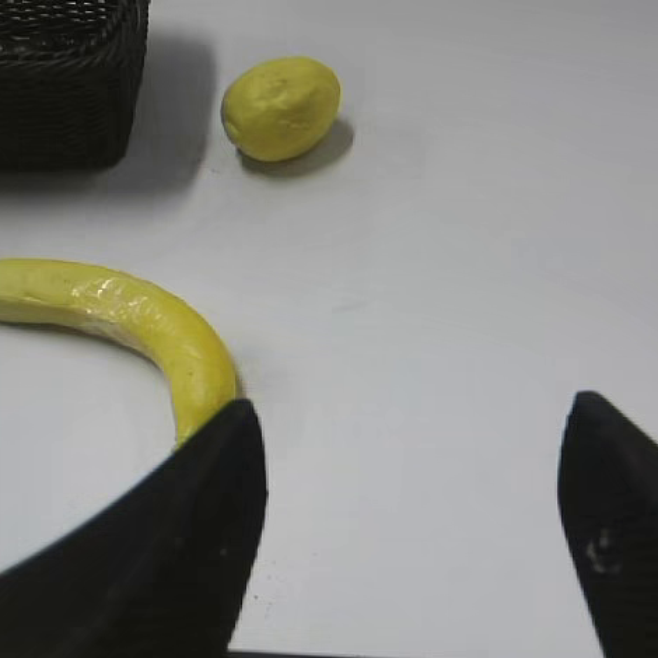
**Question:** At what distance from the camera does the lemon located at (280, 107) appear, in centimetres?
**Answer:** 42.3 cm

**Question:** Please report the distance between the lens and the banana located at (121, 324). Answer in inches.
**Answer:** 13.4 in

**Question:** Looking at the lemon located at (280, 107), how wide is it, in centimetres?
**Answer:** 7.8 cm

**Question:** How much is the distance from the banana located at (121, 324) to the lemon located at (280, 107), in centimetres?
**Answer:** 16.7 cm

